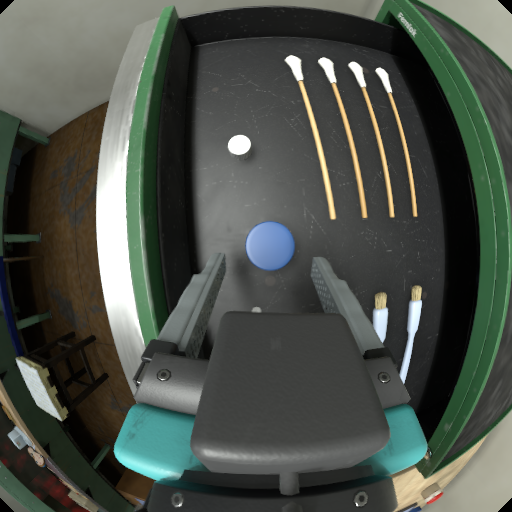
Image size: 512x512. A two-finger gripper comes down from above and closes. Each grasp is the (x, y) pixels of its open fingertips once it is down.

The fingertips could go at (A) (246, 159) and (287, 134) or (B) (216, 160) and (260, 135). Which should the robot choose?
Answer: B

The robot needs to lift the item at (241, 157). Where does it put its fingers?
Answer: [[219, 155], [261, 145]]

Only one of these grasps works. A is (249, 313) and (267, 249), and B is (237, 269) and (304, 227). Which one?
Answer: B

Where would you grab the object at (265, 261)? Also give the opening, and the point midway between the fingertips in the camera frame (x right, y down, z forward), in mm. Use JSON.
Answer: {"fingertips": [[259, 278], [278, 212]], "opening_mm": 65, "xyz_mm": [12, -10, 200]}

